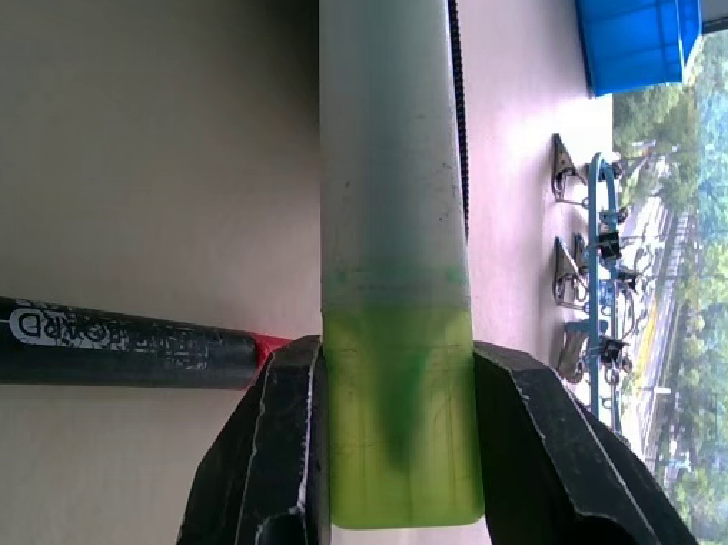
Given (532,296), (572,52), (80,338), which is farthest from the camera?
(572,52)

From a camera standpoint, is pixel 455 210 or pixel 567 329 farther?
pixel 567 329

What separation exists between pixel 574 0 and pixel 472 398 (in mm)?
603

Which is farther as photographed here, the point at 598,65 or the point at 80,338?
the point at 598,65

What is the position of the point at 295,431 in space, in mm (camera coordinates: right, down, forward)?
(-8, 19, 66)

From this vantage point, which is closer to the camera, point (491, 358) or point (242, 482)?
point (242, 482)

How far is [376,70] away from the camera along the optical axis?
9.6 centimetres

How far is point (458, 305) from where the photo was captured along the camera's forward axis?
9.0cm

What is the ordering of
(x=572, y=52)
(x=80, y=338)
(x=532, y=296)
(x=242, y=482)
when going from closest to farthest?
(x=242, y=482)
(x=80, y=338)
(x=532, y=296)
(x=572, y=52)

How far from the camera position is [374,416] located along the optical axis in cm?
8.5

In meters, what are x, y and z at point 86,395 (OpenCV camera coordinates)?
(-0.063, 0.028, 0.125)

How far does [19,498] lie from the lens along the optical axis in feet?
0.365

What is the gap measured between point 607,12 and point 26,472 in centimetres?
62.4

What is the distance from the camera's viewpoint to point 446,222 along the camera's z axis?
9.2 cm

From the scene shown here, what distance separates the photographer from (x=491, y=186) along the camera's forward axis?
1.191 feet

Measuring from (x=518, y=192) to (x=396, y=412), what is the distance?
0.347 metres

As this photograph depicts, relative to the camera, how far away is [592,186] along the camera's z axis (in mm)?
521

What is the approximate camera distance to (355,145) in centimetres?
9.4

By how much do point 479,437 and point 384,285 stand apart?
28 millimetres

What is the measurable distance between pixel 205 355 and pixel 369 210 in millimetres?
72

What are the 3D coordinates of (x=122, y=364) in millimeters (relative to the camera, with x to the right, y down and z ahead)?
(-53, 20, 121)

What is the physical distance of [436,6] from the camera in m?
0.102

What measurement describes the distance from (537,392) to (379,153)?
0.045m
